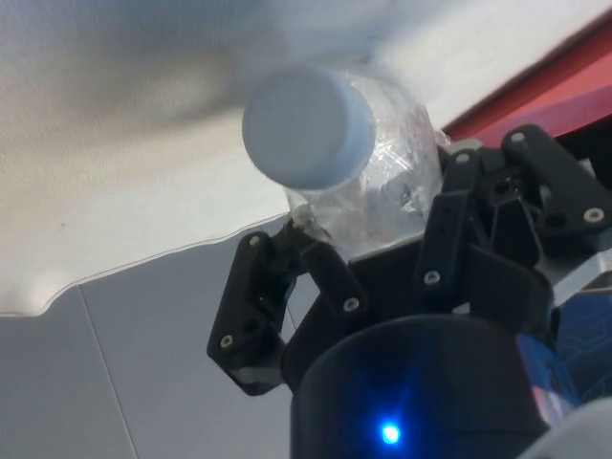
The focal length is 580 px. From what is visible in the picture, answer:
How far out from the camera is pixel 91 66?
0.143 meters

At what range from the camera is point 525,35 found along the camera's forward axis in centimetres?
25.8

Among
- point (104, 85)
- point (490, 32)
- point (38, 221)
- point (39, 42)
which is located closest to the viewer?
point (39, 42)

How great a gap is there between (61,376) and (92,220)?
0.984 meters

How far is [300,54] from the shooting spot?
184 mm

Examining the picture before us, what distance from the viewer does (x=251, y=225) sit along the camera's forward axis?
0.668 metres

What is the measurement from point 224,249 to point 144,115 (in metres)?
1.085

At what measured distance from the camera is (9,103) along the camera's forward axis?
0.147 metres

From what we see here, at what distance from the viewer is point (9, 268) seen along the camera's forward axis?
386mm

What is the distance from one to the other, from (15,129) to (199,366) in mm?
1146

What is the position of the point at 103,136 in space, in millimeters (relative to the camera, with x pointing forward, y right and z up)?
(196, -68, 35)

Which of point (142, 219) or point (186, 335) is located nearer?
point (142, 219)

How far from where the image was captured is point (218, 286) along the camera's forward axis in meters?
1.262

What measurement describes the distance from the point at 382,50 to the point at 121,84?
9.4 cm

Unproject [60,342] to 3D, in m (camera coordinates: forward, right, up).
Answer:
(1.185, -0.500, -0.208)

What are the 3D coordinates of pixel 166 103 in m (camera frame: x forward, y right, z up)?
(0.186, -0.045, 0.043)

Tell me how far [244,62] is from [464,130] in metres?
0.308

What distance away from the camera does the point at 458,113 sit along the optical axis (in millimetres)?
400

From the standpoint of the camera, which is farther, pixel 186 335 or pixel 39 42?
pixel 186 335

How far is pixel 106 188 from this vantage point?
26.8 centimetres

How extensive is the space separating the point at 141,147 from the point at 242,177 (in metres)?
0.136

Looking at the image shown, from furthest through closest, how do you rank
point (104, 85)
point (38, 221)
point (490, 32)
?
point (38, 221)
point (490, 32)
point (104, 85)

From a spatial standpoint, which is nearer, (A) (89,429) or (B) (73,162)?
(B) (73,162)
